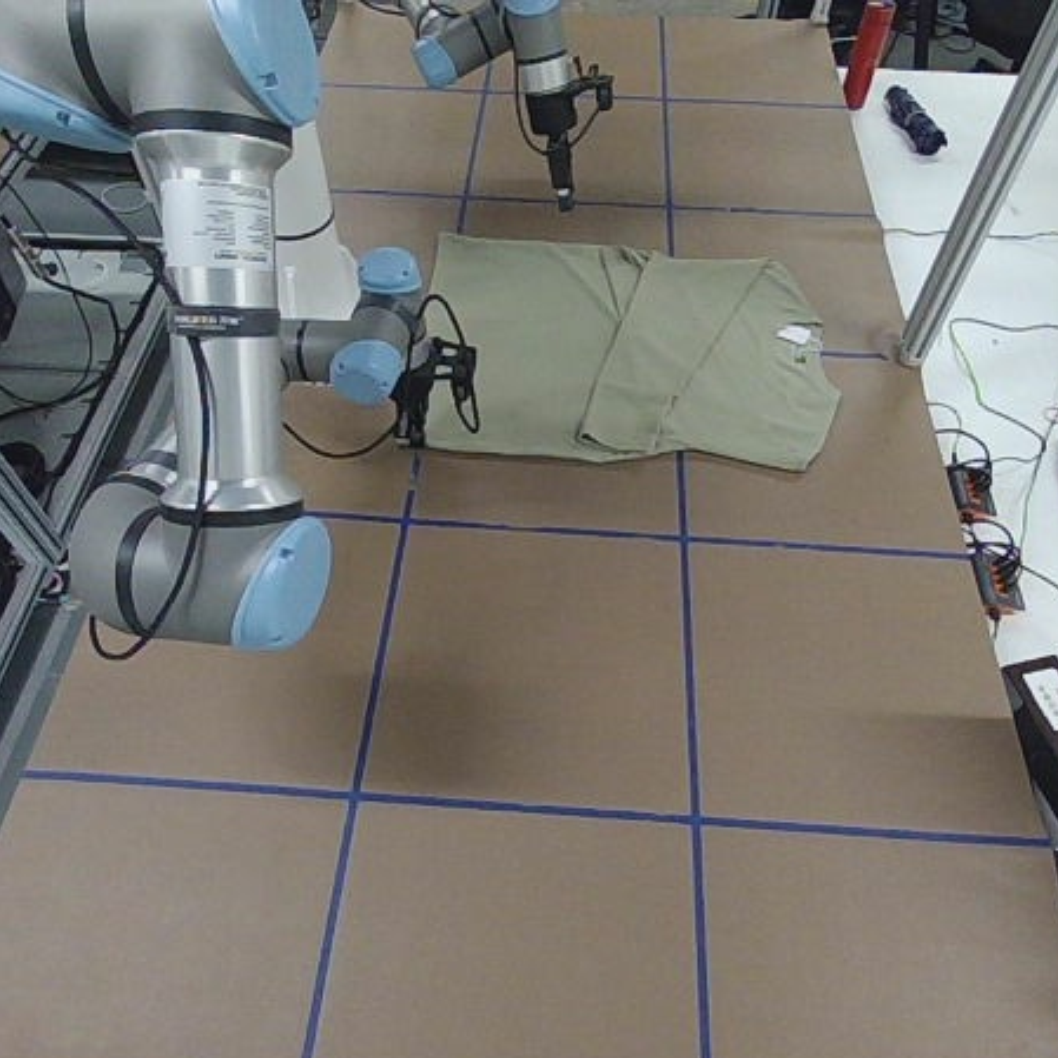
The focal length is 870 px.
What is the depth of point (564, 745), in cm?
105.8
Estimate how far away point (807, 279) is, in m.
1.572
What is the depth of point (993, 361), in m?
1.595
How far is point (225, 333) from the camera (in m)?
0.672
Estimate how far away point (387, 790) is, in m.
1.027
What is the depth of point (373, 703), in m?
1.087
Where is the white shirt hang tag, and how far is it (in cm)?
(792, 333), 147.3 cm
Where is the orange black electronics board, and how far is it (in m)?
(997, 566), 1.284 m
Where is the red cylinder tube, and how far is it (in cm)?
(873, 36), 197.8 cm
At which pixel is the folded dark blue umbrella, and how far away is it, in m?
(927, 137), 1.967 m
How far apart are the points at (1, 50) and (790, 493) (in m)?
1.055
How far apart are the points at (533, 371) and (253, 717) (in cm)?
71.0
